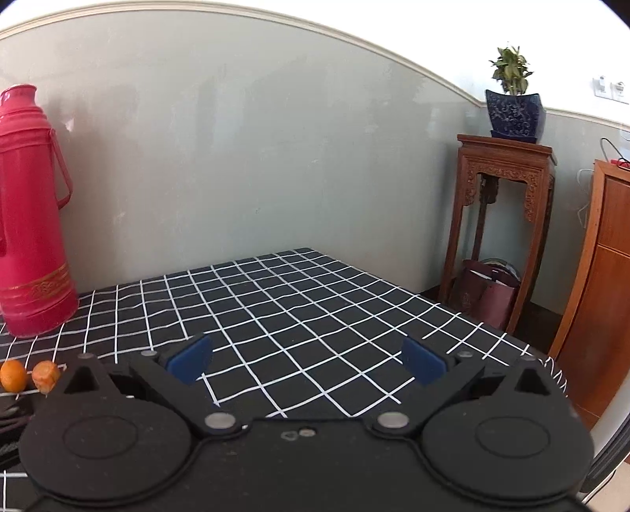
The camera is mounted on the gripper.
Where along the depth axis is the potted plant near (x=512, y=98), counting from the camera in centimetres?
59.1 cm
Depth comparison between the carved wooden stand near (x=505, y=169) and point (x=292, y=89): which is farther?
The carved wooden stand near (x=505, y=169)
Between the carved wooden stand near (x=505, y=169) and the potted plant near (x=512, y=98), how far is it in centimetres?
23.2 cm
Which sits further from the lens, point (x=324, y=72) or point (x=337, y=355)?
Point (x=324, y=72)
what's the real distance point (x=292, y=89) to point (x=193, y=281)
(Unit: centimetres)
43.4 cm
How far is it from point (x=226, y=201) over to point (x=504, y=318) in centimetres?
83.7 cm
